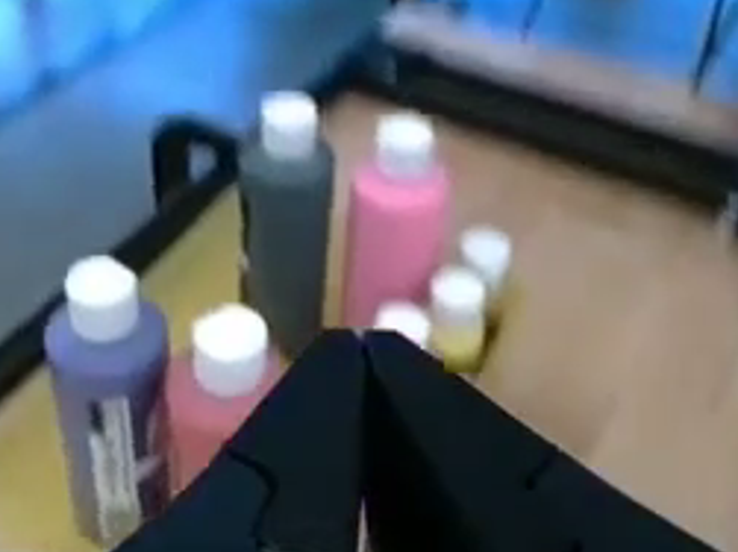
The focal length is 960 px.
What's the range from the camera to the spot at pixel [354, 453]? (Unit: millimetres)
about 76 millimetres
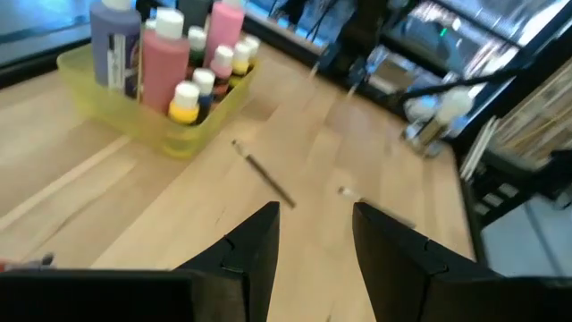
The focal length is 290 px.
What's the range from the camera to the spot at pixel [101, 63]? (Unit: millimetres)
about 340 millimetres
